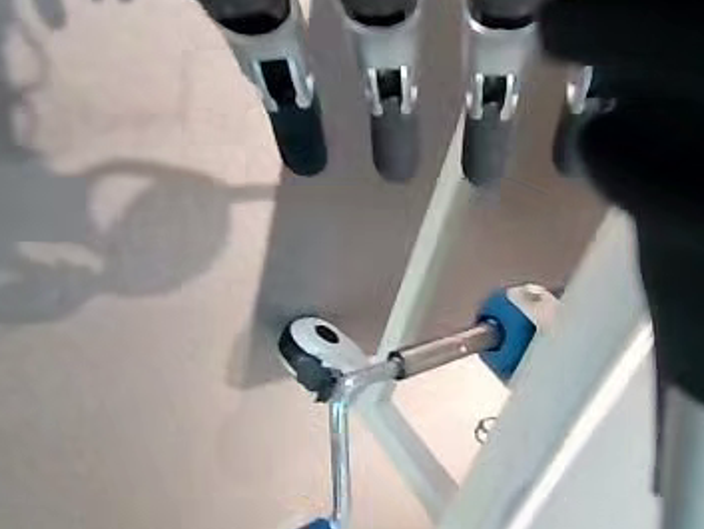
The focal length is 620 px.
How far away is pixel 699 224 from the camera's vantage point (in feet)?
0.177

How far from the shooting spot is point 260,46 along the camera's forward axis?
0.486ft

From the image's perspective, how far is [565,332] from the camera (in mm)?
333

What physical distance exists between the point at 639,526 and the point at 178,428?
682mm

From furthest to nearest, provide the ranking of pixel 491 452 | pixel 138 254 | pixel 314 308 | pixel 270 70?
pixel 314 308, pixel 138 254, pixel 491 452, pixel 270 70

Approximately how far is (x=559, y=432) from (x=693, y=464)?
0.283 metres

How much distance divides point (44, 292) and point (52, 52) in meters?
0.230

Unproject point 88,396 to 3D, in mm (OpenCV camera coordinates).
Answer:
(-304, 157, 770)

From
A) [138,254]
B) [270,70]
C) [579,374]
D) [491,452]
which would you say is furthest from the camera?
[138,254]

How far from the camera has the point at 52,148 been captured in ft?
2.125

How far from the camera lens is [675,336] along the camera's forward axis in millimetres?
61

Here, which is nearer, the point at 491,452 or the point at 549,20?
the point at 549,20

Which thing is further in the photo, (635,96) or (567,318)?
(567,318)

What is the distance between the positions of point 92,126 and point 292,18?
1.844 ft

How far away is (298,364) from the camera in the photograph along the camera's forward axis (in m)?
0.788

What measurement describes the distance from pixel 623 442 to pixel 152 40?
1.801ft

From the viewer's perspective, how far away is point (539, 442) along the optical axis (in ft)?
1.119

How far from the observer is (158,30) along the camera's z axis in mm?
642

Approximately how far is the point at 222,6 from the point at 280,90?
0.051m

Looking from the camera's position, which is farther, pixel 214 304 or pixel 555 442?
pixel 214 304

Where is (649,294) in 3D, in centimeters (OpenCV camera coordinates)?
(3.2, 0.3, 6.5)

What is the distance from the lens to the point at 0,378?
0.715 metres

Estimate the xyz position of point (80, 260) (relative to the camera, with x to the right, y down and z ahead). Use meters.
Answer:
(-0.273, 0.001, 0.701)
